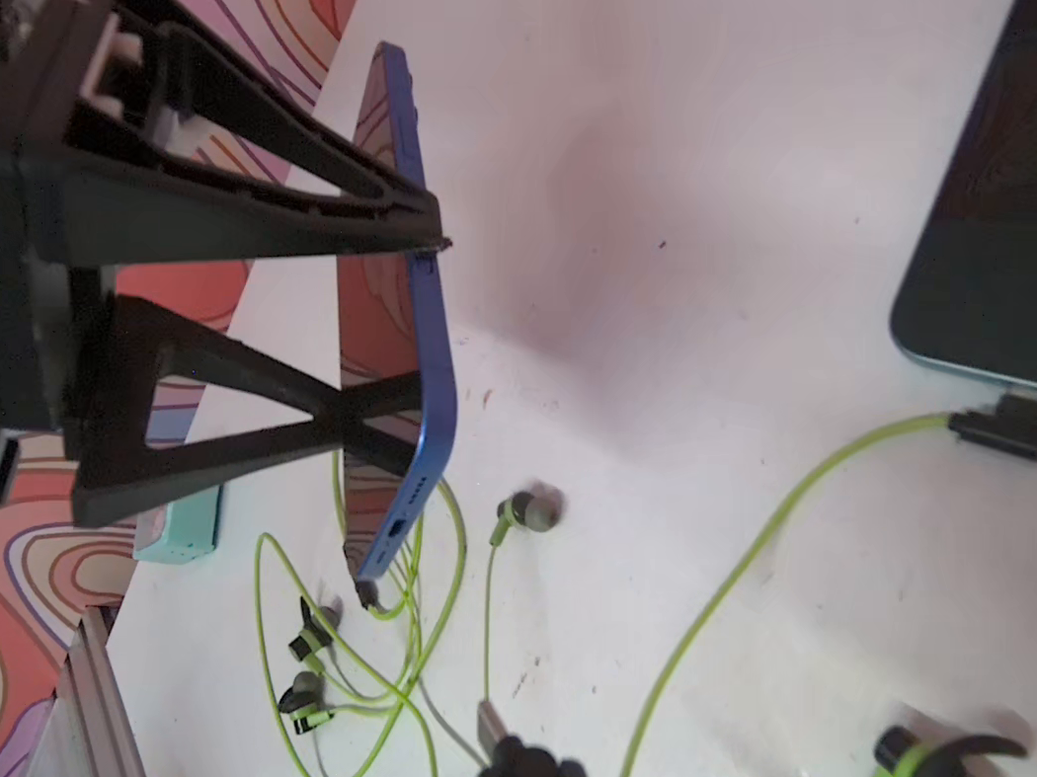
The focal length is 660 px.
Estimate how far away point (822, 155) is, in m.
0.214
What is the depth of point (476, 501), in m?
0.279
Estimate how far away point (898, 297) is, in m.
0.181
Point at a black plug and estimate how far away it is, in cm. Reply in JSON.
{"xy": [1004, 431], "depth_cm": 15.8}
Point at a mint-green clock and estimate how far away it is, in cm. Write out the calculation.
Position in the image: (182, 536)
Edges: (134, 549), (221, 517)
Apparent size = √((221 − 134)² + (549 − 517)²) = 93 px
Actual size ≈ 5.8 cm
Depth = focal length × actual size ÷ apparent size = 660 × 5.8 ÷ 93 = 41.2 cm
